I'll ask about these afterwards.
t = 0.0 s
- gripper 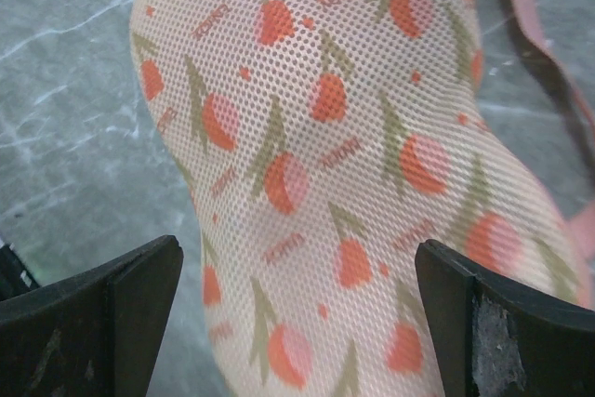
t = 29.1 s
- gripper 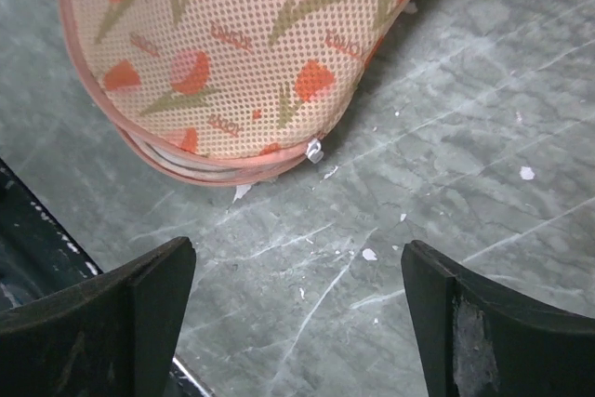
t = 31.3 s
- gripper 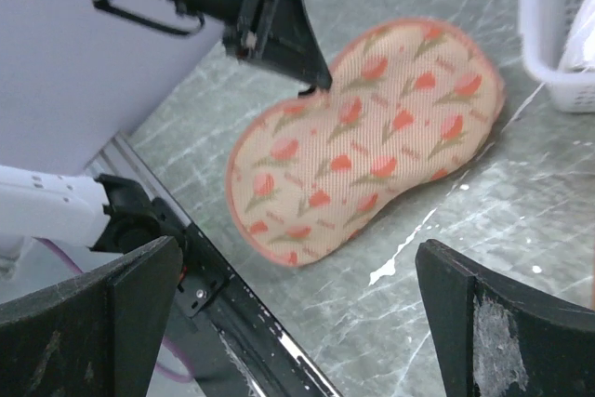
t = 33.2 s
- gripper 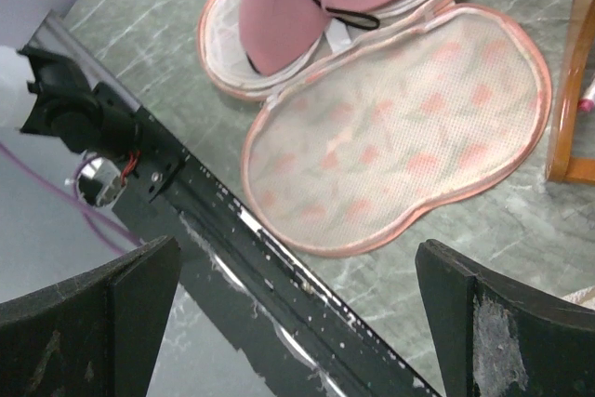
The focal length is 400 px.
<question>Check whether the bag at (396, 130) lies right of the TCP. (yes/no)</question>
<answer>yes</answer>
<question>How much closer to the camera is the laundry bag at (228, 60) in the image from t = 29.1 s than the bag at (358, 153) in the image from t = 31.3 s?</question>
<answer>0.21m</answer>
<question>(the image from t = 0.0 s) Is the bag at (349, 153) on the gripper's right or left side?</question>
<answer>right</answer>
